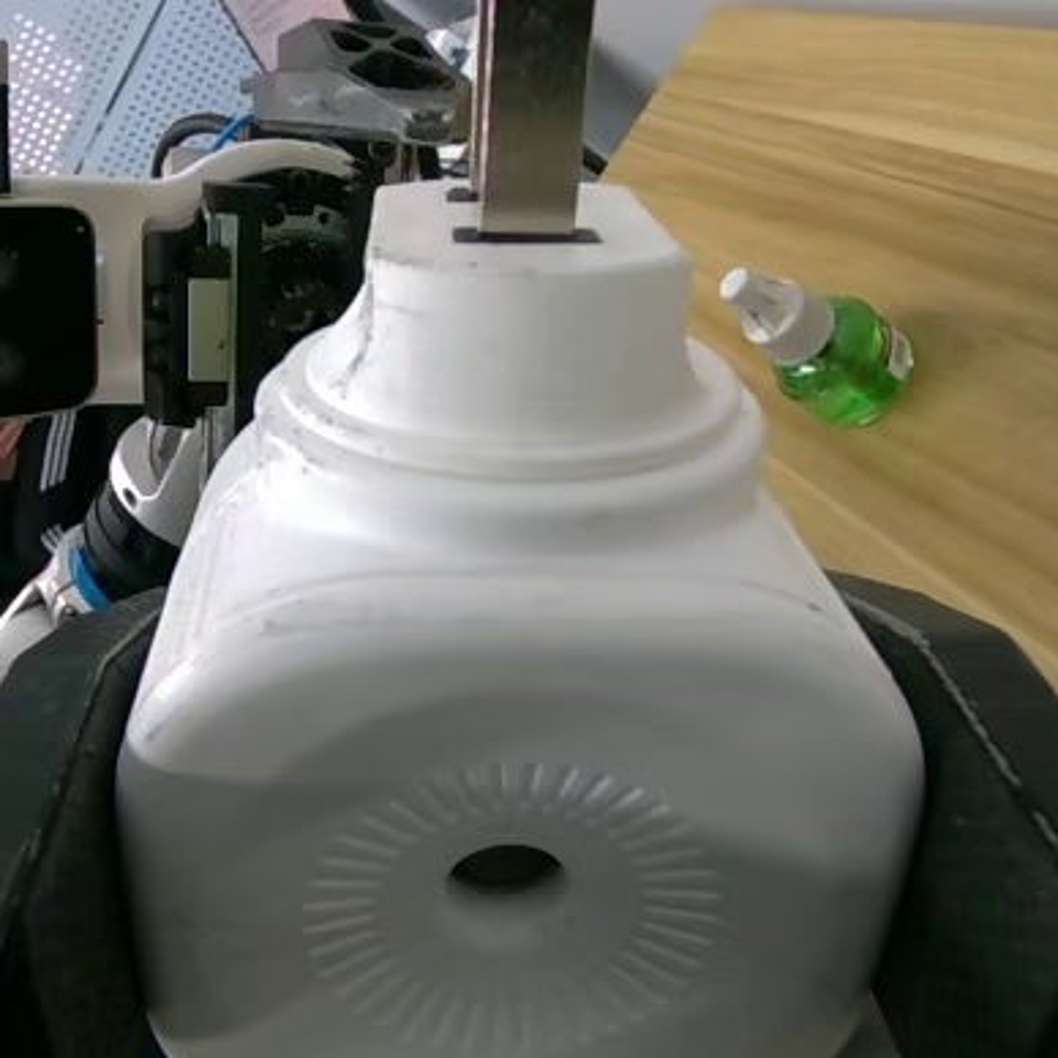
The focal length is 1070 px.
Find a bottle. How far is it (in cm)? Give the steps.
Position in the image: (841, 358)
Edges: (779, 385), (837, 299)
Span in pixels = √((837 - 779)² + (385 - 299)²) = 104 px
Real span ≈ 3.8 cm
Distance from the camera = focal length × real span / span in pixels = 1070 × 3.8 / 104 = 39.1 cm
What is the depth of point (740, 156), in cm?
58.1
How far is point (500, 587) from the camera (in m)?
0.07
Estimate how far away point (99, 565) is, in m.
0.35
